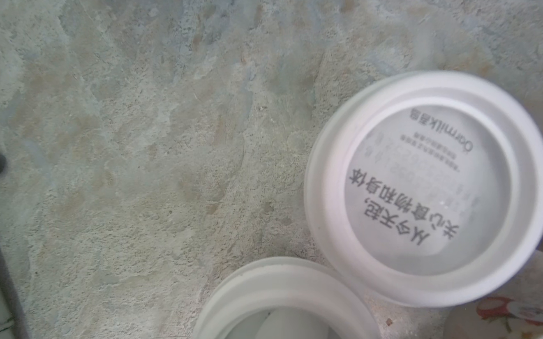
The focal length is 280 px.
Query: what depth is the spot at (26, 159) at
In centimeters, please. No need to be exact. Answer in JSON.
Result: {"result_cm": 19}
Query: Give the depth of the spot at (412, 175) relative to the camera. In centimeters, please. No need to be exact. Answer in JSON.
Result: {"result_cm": 9}
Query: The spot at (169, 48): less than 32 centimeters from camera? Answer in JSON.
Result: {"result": true}
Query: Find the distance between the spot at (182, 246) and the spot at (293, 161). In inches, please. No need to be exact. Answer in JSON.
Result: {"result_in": 3}
